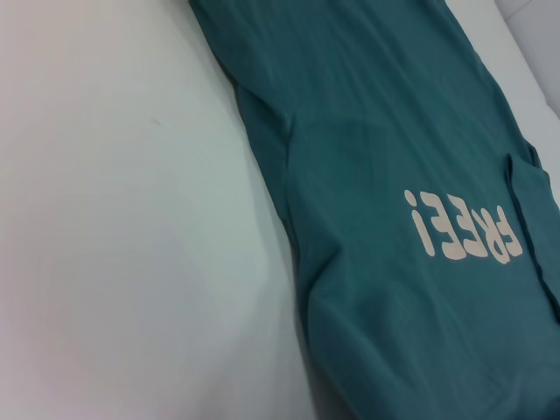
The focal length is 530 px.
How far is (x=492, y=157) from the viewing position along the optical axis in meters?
0.52

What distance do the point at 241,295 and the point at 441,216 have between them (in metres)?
0.21

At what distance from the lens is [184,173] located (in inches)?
9.46

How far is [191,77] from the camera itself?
276 millimetres

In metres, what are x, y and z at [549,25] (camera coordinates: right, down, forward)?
(0.474, -0.324, 0.925)

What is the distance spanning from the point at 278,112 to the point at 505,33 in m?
0.79

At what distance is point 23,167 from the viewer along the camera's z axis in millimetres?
189

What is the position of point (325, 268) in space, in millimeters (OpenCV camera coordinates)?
(25, 27, 265)

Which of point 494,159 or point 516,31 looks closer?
point 494,159

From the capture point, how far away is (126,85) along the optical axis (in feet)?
0.79

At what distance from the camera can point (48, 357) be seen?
0.534 feet

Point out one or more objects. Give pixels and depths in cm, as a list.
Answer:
- shirt [367,201]: 32.3 cm

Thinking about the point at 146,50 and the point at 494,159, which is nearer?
the point at 146,50

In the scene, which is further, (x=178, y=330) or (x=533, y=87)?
(x=533, y=87)

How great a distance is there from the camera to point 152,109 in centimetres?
24.6

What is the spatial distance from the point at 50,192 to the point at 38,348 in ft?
0.19

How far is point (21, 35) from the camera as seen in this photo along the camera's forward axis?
21.5cm

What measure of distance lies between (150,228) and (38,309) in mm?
57
